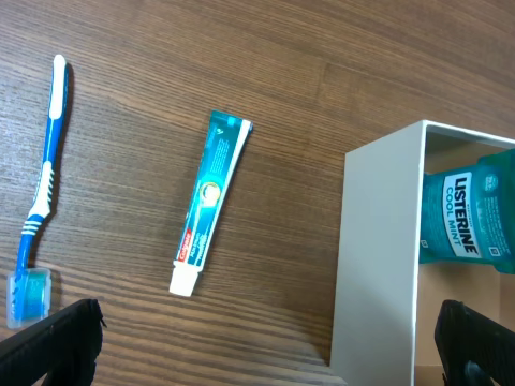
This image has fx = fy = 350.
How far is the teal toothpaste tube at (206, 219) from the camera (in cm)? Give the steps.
Real size ~ 14.1 cm
Edges: (187, 294), (233, 116)
Apparent size = sqrt((233 - 187)**2 + (294 - 116)**2) = 184 px
Distance = focal length * real size / apparent size = 350 * 14.1 / 184 = 26.8 cm
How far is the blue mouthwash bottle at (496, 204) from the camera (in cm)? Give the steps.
Real size ~ 6.9 cm
Edges: (494, 265), (498, 153)
Apparent size = sqrt((498 - 494)**2 + (265 - 153)**2) = 112 px
Distance = focal length * real size / apparent size = 350 * 6.9 / 112 = 21.6 cm
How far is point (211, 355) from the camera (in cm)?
26.2
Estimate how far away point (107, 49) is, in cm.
26.6
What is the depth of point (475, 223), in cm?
21.8
